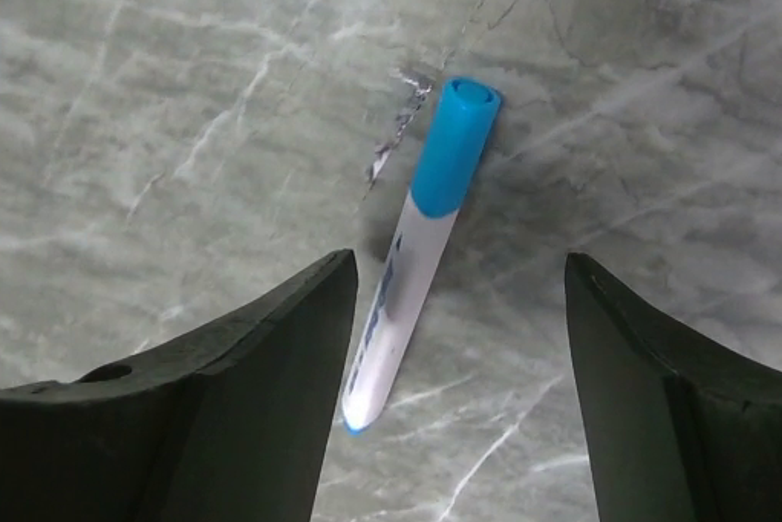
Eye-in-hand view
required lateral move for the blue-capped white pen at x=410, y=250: Left
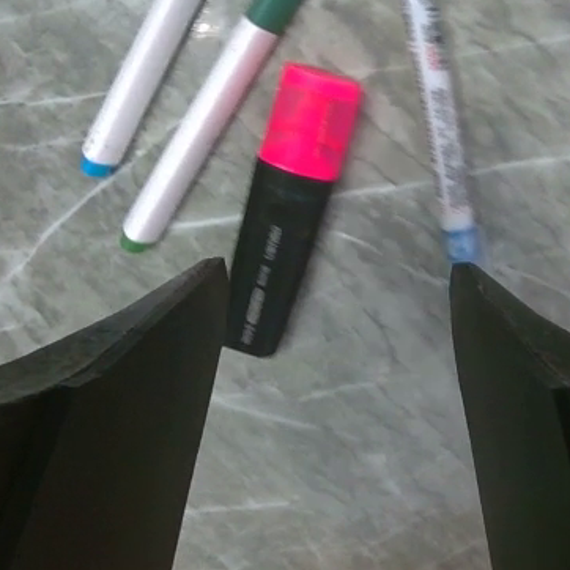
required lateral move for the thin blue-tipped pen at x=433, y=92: Right
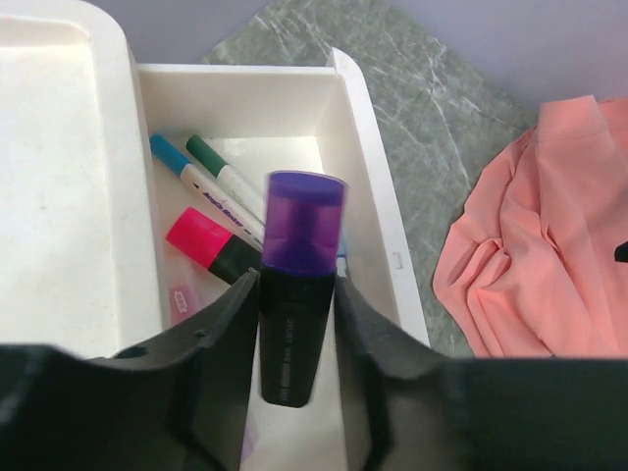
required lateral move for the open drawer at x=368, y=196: Right
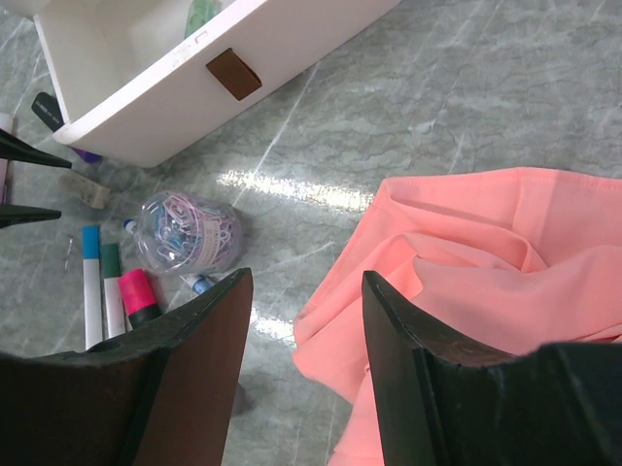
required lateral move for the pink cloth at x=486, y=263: Right
